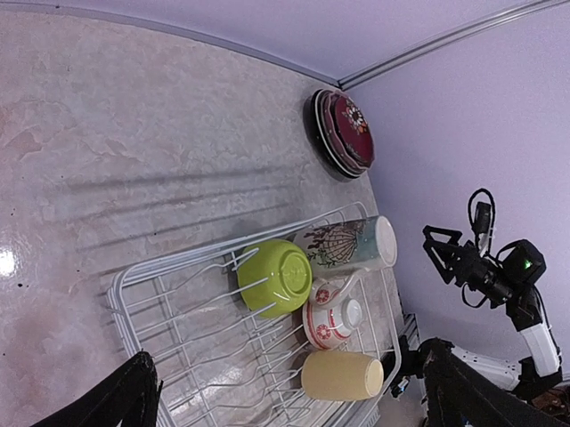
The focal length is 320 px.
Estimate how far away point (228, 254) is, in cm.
41.8
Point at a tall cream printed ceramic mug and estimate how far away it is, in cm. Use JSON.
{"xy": [347, 249], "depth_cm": 42.8}
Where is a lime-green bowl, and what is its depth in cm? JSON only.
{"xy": [280, 261], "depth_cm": 38.7}
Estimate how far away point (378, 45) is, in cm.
71.2
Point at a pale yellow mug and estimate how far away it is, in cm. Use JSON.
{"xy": [333, 375], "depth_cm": 39.5}
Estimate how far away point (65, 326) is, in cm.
23.9
